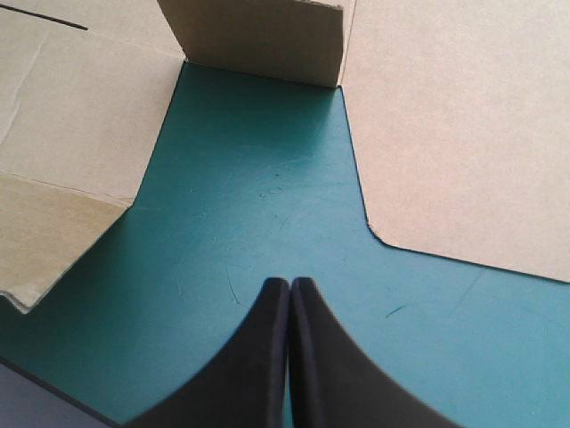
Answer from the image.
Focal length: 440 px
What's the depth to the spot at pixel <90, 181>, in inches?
10 in
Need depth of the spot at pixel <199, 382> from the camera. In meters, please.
0.07 m
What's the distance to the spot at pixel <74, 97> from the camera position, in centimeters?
26 cm
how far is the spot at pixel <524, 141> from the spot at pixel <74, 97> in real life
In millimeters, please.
269 mm
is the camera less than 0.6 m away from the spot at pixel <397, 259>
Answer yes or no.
yes
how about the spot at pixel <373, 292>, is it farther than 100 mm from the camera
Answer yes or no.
yes
